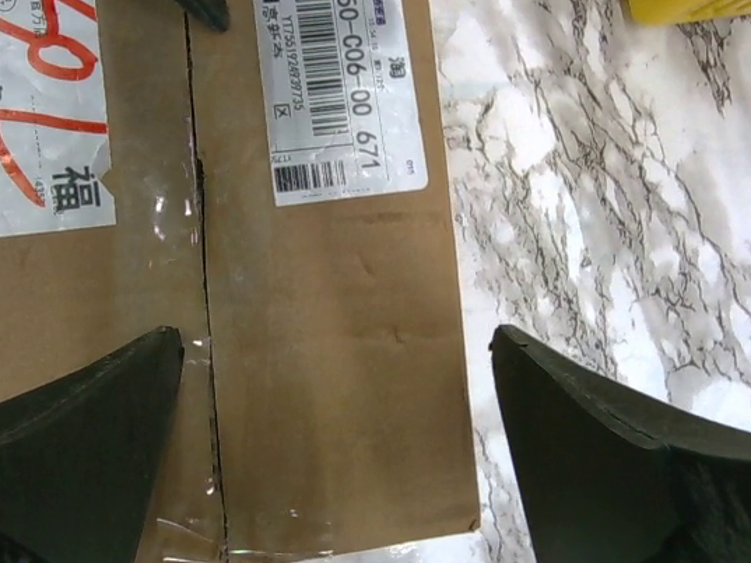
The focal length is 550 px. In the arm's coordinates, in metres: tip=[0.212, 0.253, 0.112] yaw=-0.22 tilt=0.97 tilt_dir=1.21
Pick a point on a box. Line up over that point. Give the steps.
Box: pixel (339, 450)
Going straight down, the gripper lands at: (331, 339)
Gap right in the picture ≈ 0.002 m
Gap up in the picture ≈ -0.030 m
Picture right, in the arm's axes = (cos(yaw), sin(yaw)) = (cos(-0.22), sin(-0.22)) = (0.976, -0.218)
Picture up, in the arm's axes = (-sin(yaw), cos(yaw)) = (0.218, 0.976)
Move = gap right × picture right + gap up × picture up = 0.002 × (0.976, -0.218) + (-0.030) × (0.218, 0.976) = (-0.005, -0.030) m
Target = tip + move = (0.212, 0.253) + (-0.005, -0.030) = (0.207, 0.223) m
Distance to move = √((-0.005)² + (-0.030)²) = 0.030 m
Lined up already (within 0.02 m)? 0.030 ≥ 0.02, so no
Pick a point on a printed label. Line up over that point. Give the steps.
Printed label: pixel (11, 23)
Going straight down, the gripper lands at: (331, 339)
Gap right in the picture ≈ -0.086 m
Gap up in the picture ≈ 0.085 m
Picture right, in the arm's axes = (cos(yaw), sin(yaw)) = (cos(-0.22), sin(-0.22)) = (0.976, -0.218)
Picture up, in the arm's axes = (-sin(yaw), cos(yaw)) = (0.218, 0.976)
Move = gap right × picture right + gap up × picture up = -0.086 × (0.976, -0.218) + 0.085 × (0.218, 0.976) = (-0.065, 0.102) m
Target = tip + move = (0.212, 0.253) + (-0.065, 0.102) = (0.147, 0.355) m
Distance to move = √((-0.065)² + 0.102²) = 0.121 m
Lined up already (within 0.02 m)? 0.121 ≥ 0.02, so no
